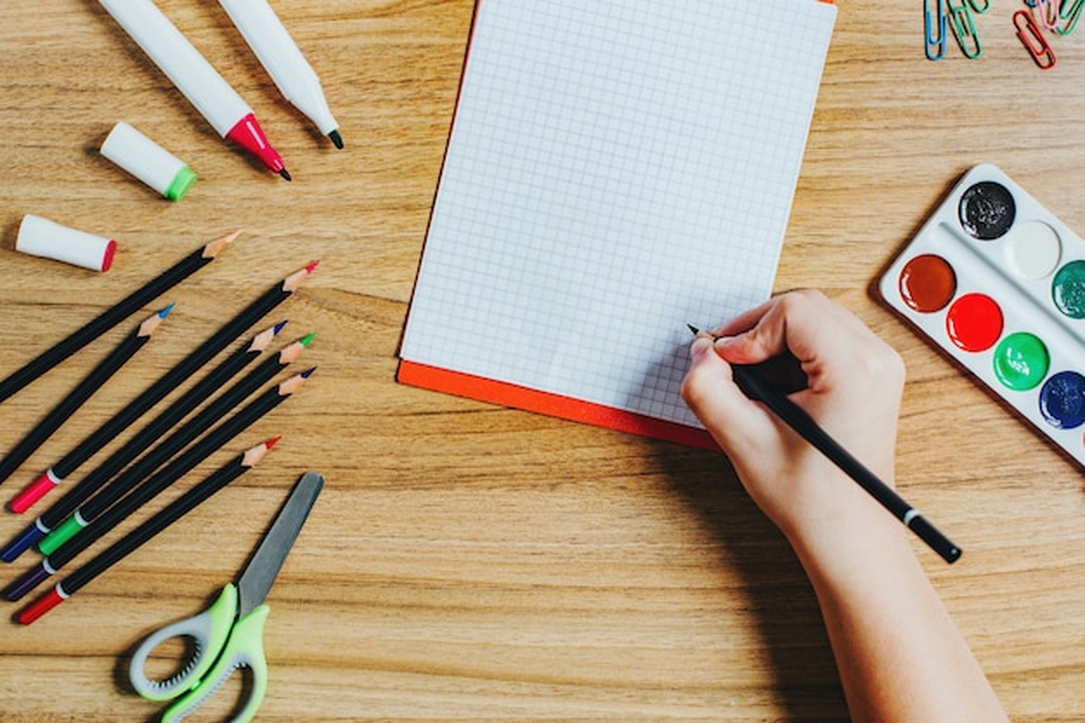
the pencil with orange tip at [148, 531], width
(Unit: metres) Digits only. 0.007
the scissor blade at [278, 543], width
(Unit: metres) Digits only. 0.012
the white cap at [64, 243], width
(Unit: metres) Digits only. 0.015
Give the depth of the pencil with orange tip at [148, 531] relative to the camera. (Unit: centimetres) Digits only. 64.9
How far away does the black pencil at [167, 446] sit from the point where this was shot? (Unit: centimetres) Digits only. 64.7
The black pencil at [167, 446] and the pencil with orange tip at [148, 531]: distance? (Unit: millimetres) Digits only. 38
